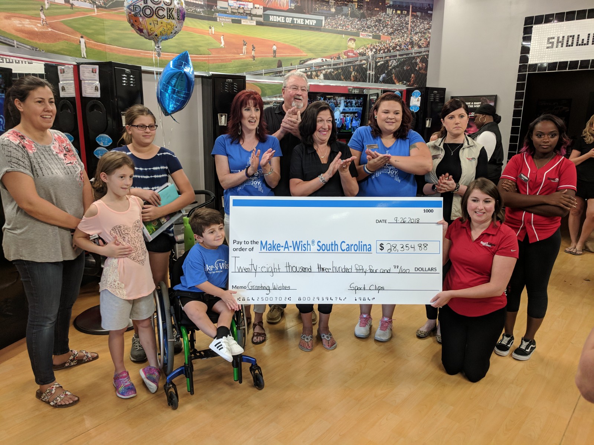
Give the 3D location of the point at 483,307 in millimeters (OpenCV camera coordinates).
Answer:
(1110, 509, 2471)

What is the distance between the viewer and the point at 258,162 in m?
2.48

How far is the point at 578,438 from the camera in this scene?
6.77 ft

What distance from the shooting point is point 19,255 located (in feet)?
6.74

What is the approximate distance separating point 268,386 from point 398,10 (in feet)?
24.0

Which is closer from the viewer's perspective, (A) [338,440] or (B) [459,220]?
(A) [338,440]

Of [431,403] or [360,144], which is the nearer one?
[431,403]

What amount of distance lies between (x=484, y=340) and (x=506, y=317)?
1.51ft

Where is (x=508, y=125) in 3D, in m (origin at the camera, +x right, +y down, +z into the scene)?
(3.38, -1.54, 6.63)

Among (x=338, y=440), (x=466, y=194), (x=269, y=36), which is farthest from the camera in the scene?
(x=269, y=36)

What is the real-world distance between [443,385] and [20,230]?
2.45 metres

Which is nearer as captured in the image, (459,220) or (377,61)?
(459,220)

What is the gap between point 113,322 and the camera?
7.19 ft

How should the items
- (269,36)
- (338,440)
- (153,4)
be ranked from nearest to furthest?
(338,440)
(153,4)
(269,36)

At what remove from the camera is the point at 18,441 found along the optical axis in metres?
1.97

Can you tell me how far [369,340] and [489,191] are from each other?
1346 millimetres

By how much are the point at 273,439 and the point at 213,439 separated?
0.29 metres

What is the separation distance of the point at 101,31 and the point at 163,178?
4.07 meters

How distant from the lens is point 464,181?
2.81 m

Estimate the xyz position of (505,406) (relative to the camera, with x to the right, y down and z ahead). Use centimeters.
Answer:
(115, 101, 229)

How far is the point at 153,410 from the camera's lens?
2.21 metres

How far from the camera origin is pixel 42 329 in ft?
7.02

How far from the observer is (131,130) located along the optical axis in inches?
93.5
